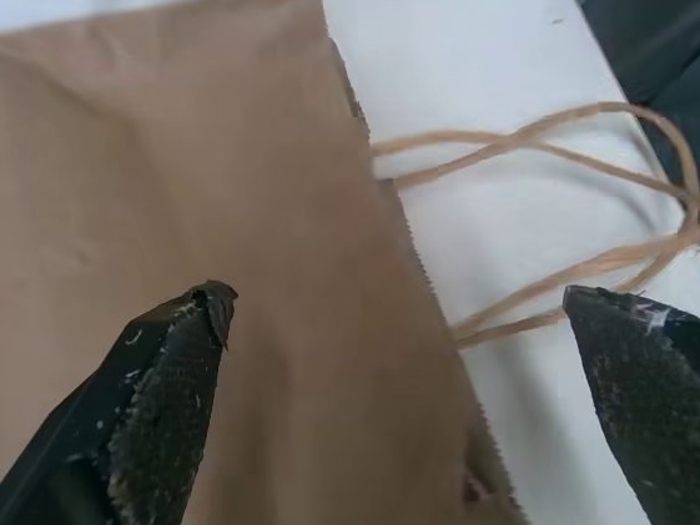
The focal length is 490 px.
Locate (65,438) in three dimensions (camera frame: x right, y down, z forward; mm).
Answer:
(-35, 21, 60)

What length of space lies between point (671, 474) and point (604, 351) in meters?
0.023

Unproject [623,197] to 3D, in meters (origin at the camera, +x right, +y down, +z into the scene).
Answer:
(0.099, -0.024, 0.175)

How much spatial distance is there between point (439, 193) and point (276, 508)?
4.92 inches

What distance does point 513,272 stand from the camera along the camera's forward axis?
17.4 centimetres

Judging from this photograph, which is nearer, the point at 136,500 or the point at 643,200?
the point at 136,500

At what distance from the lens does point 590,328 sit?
94 millimetres

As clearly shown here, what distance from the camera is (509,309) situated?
169 millimetres

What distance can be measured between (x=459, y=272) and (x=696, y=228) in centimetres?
8.2

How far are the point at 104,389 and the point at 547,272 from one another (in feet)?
0.487

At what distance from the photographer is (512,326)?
0.167 meters

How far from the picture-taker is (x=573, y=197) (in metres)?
0.179

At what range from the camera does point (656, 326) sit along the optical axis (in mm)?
75

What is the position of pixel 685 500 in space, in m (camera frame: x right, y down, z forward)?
(0.047, 0.033, 0.067)

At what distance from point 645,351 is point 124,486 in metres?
0.077

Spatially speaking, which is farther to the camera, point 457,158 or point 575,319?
point 457,158

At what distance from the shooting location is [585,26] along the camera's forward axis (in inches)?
7.74

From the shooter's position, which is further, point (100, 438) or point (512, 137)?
point (512, 137)

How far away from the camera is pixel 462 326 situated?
167mm

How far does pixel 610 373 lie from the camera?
86mm

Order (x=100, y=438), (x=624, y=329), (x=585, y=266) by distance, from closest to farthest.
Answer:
(x=100, y=438) → (x=624, y=329) → (x=585, y=266)

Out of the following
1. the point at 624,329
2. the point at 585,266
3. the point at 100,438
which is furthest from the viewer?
the point at 585,266

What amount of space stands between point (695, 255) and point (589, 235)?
0.035 metres
